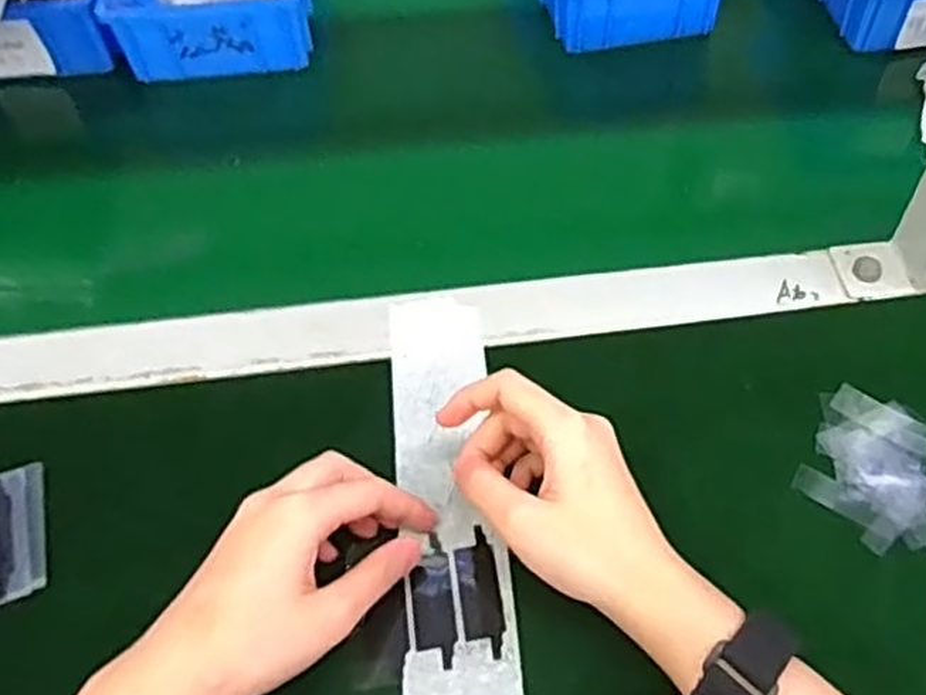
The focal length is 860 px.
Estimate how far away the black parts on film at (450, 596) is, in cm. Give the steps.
Opposite edges: (477, 526), (444, 667)
Real size ~ 6.5 cm
Size in the image = sqrt((477 - 444)**2 + (667 - 526)**2) = 145 px
Distance = focal length * real size / size in the image = 860 * 6.5 / 145 = 38.6 cm
